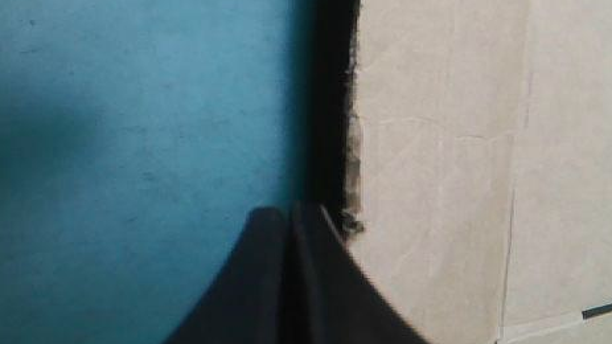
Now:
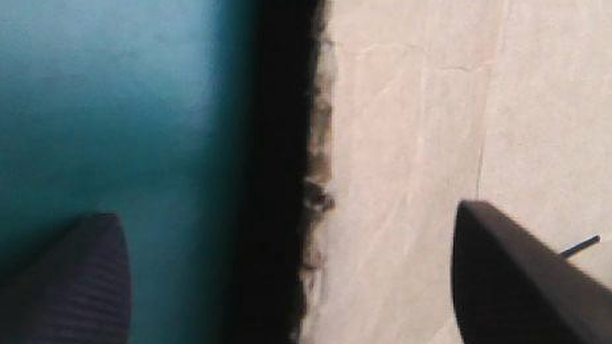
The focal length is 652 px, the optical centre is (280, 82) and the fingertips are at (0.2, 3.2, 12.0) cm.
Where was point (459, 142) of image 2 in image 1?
[480, 195]
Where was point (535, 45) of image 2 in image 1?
[560, 119]
